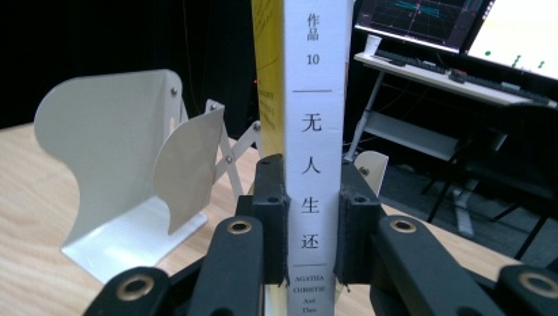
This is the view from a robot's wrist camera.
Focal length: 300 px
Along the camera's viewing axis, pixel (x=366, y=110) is 6.3 ft out.
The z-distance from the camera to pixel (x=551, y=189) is 4.5 ft.
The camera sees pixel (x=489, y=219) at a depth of 6.1 ft.
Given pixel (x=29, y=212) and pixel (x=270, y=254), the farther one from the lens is pixel (x=29, y=212).
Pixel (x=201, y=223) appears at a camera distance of 1.2 ft.
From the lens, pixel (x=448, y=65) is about 5.6 ft away.
